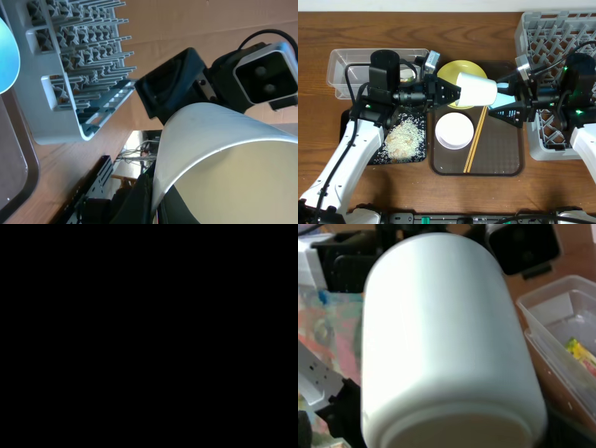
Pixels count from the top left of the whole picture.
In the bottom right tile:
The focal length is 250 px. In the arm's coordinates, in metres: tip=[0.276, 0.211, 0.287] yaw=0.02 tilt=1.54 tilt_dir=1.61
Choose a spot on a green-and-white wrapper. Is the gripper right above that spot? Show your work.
Green-and-white wrapper: pixel (594, 360)
Where the gripper would land: (419, 431)
Offset right in the image ≈ 0.194 m
Offset up in the image ≈ 0.294 m
Image right, in the arm's axes = (cos(yaw), sin(yaw)) = (cos(0.02), sin(0.02)) = (1.000, 0.020)
Image up, in the arm's axes = (-sin(yaw), cos(yaw)) = (-0.020, 1.000)
Move = offset right * image right + offset up * image up = 0.194 * (1.000, 0.020) + 0.294 * (-0.020, 1.000) = (0.188, 0.298) m
Target = tip + move = (0.276, 0.211) + (0.188, 0.298) = (0.464, 0.509) m
Distance to move = sqrt(0.188^2 + 0.298^2) = 0.352 m
Lined up (within 0.02 m)? 0.352 >= 0.02, so no
